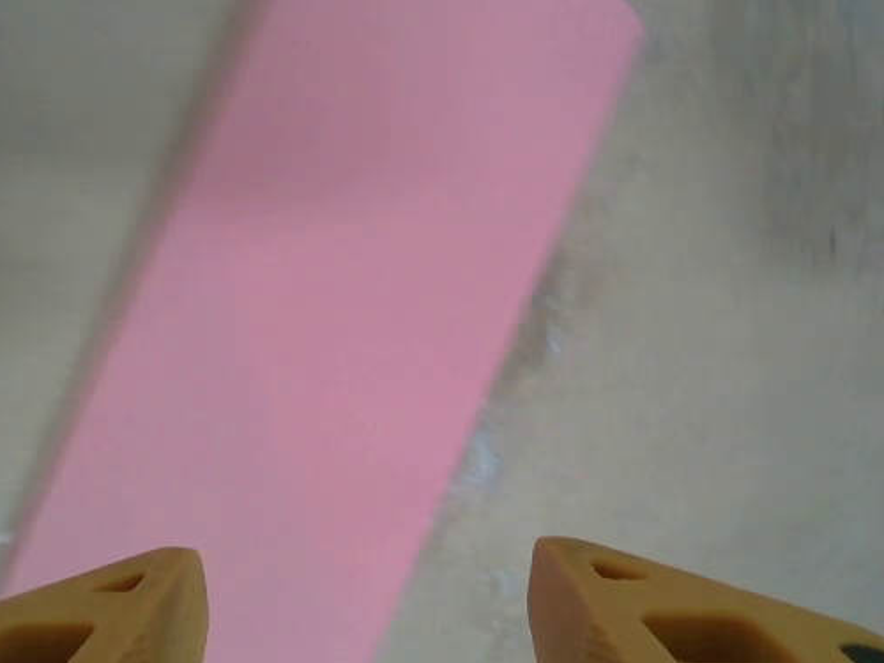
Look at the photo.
Q1. How far does the pink paper at pixel (310,345) sit to either side of the jaws? Tell me briefly.
A1. Should be 1.2 cm left.

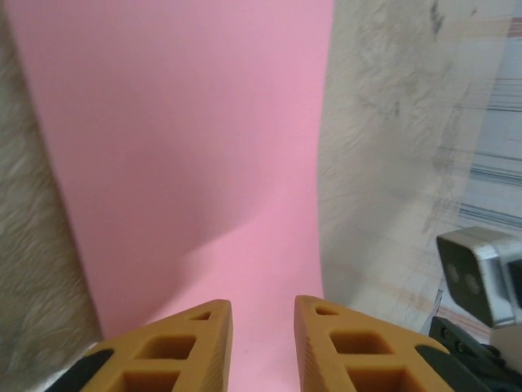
Q2. How far does the pink paper at pixel (178,108) sit to either side of the jaws? Tell me briefly.
A2. Should be 2.3 cm left.

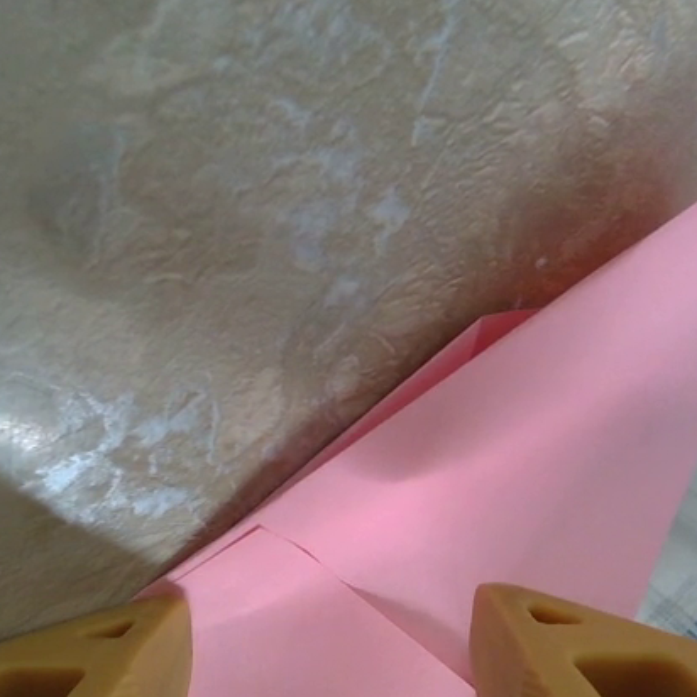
Q3. How far does the paper at pixel (535,471) sit to either side of the jaws? Tell me briefly.
A3. Should be 4.3 cm right.

